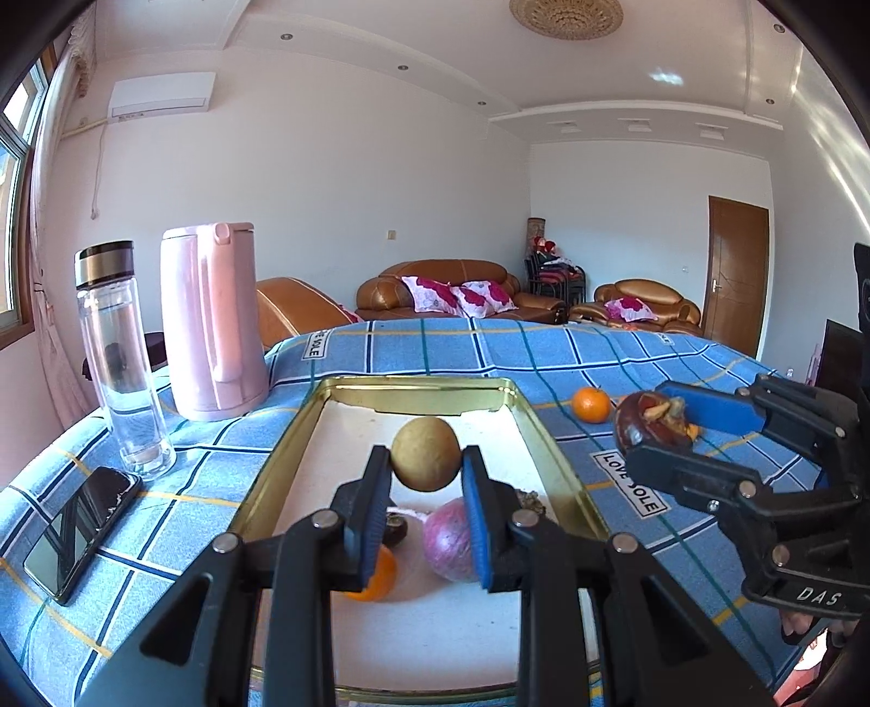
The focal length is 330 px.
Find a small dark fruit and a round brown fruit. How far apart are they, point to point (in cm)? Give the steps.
Small dark fruit: at (395, 530), depth ≈ 17.8 cm
Round brown fruit: at (426, 454), depth ≈ 10.8 cm
Offset in the image plane ≈ 6.7 cm
Depth offset = 17.8 − 10.8 = 7.0 cm
Distance = √(offset in the image plane² + depth offset²) = √(6.7² + 7.0²) = 9.7 cm
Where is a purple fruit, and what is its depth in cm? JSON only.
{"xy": [446, 538], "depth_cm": 14.9}
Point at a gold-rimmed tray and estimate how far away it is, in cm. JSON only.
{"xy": [559, 468], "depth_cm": 20.8}
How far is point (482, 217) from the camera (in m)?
3.616
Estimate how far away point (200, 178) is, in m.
1.615
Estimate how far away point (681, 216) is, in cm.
286.1
